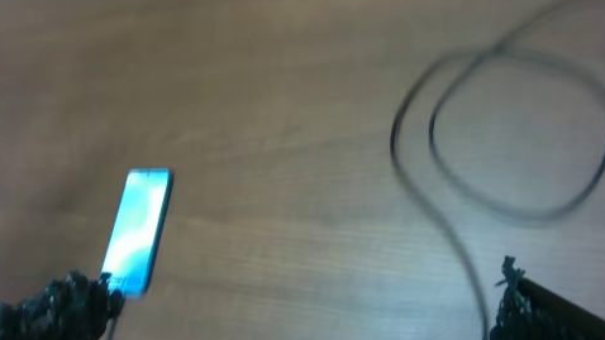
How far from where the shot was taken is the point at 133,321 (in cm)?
50.2

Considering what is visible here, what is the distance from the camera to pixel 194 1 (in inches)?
26.89

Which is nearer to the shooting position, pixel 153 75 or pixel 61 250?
pixel 61 250

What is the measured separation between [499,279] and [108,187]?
0.51 m

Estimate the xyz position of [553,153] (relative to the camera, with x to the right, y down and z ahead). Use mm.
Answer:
(251, -17, 406)

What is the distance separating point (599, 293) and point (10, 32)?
1.08 m

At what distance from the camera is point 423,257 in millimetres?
414

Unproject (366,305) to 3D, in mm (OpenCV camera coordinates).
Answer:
(64, 135, 418)

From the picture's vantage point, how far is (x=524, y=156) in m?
0.41

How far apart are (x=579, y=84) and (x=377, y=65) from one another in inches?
8.65

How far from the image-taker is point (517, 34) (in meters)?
0.46

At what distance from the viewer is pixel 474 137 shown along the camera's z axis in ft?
1.44

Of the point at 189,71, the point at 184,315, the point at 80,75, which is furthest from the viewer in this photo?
the point at 80,75

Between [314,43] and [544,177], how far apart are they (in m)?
0.33

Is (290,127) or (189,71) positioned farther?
(189,71)

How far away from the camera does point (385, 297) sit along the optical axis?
41.4 centimetres

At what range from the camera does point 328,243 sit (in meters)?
0.45

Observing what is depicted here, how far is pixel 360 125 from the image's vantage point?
491 millimetres

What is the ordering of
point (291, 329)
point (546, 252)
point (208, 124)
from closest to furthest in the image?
point (546, 252) < point (291, 329) < point (208, 124)

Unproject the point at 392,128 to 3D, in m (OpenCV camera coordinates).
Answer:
(0.105, -0.049, 0.475)

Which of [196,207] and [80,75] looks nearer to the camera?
[196,207]

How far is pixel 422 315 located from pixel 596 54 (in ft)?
1.08

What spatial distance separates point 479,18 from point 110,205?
547 millimetres
